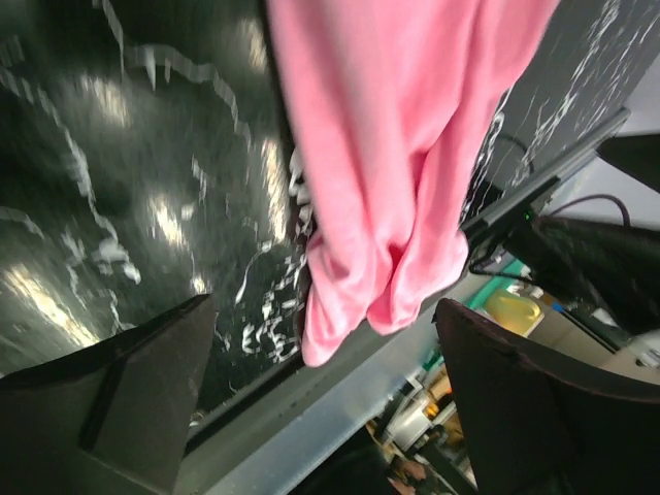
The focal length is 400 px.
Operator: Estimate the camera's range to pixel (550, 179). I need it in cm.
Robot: 54.1
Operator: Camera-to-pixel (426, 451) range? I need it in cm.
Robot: 108.7
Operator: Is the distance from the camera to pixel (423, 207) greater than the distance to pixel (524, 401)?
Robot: Yes.
